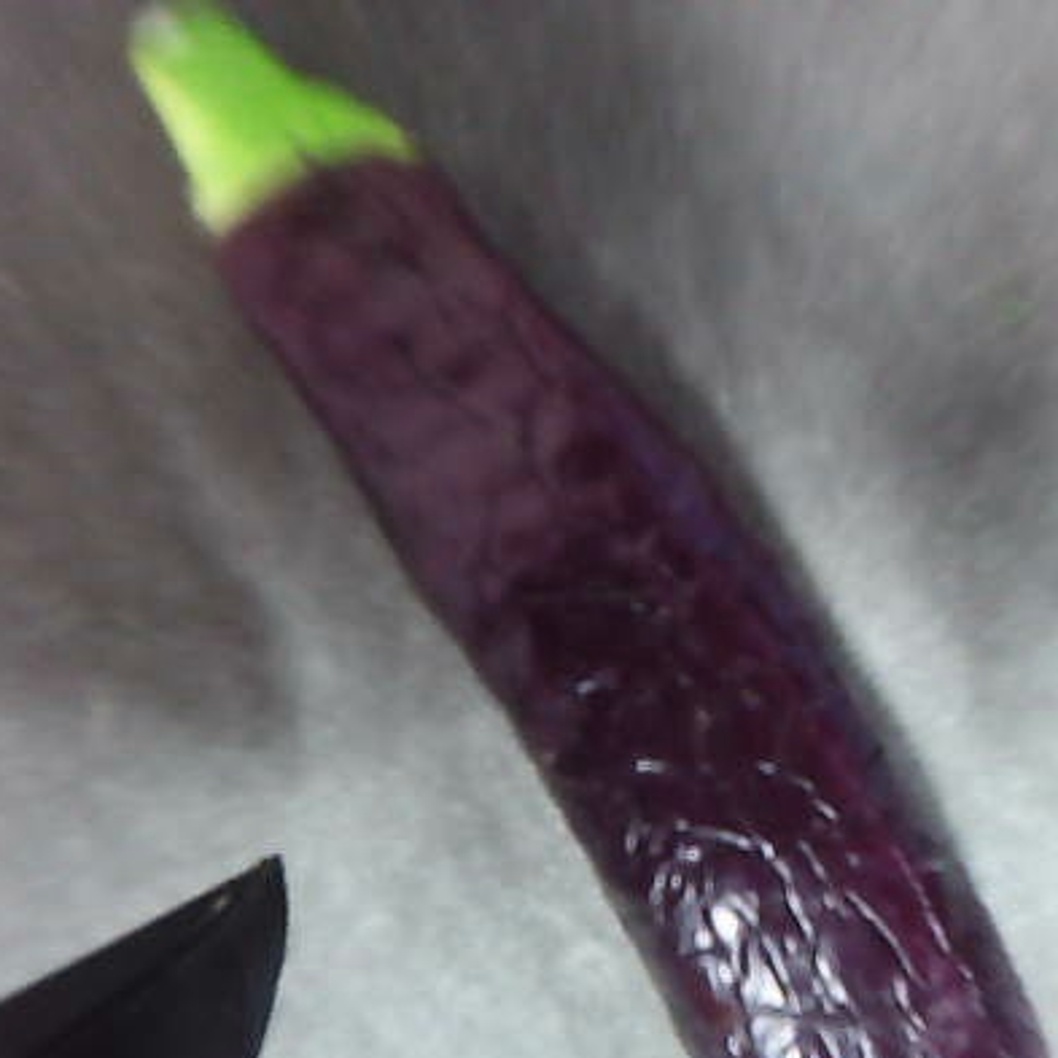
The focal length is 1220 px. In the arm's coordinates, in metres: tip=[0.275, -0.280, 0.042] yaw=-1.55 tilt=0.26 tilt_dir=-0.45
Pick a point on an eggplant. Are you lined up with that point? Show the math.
Eggplant: at (674, 784)
Where the gripper would land: (692, 894)
Error right in the image: about -0.002 m
Error up in the image: about 0.014 m
Image right, in the arm's axes = (cos(yaw), sin(yaw)) = (cos(-1.55), sin(-1.55)) = (0.021, -1.000)
Image up, in the arm's axes = (-sin(yaw), cos(yaw)) = (1.000, 0.021)
Move = error right * image right + error up * image up = -0.002 * (0.021, -1.000) + 0.014 * (1.000, 0.021) = (0.014, 0.002) m
Goal = tip + move = (0.275, -0.280) + (0.014, 0.002) = (0.289, -0.278) m
Length of the move = sqrt(0.014^2 + 0.002^2) = 0.014 m
Lined up (within 0.02 m)? 0.014 < 0.02, so yes
